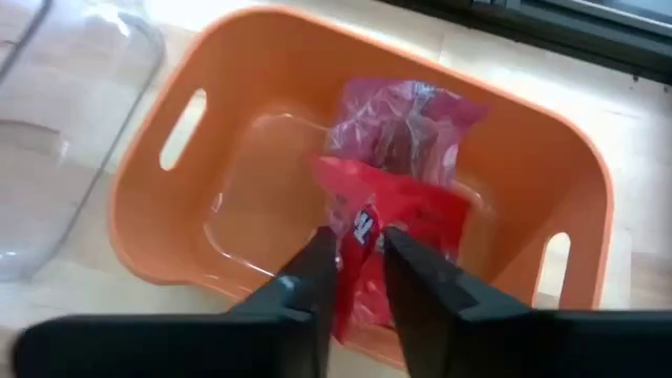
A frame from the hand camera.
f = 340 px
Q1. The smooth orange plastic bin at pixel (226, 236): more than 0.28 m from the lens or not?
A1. no

